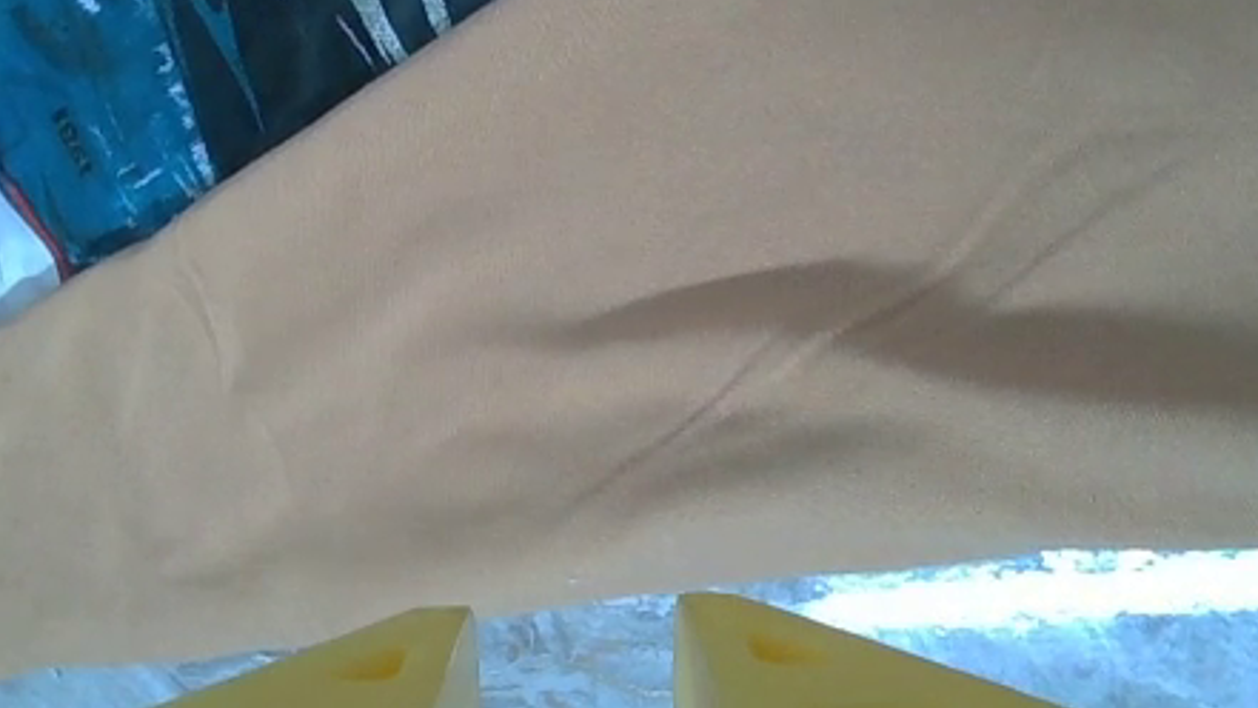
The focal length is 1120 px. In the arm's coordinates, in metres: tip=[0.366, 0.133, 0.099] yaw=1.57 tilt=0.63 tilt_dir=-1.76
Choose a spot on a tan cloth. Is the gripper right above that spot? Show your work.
Tan cloth: at (974, 178)
Going straight down, the gripper lands at: (914, 318)
Gap right in the image ≈ 0.006 m
Gap up in the image ≈ 0.022 m
Image right, in the arm's axes = (cos(yaw), sin(yaw)) = (cos(1.57), sin(1.57)) = (0.001, 1.000)
Image up, in the arm's axes = (-sin(yaw), cos(yaw)) = (-1.000, 0.001)
Move = gap right · image right + gap up · image up = 0.006 · (0.001, 1.000) + 0.022 · (-1.000, 0.001) = (-0.022, 0.006) m
New position = tip + move = (0.366, 0.133) + (-0.022, 0.006) = (0.344, 0.139) m
Length of the move = √((-0.022)² + 0.006²) = 0.023 m
Lined up (within 0.02 m)? 0.023 ≥ 0.02, so no
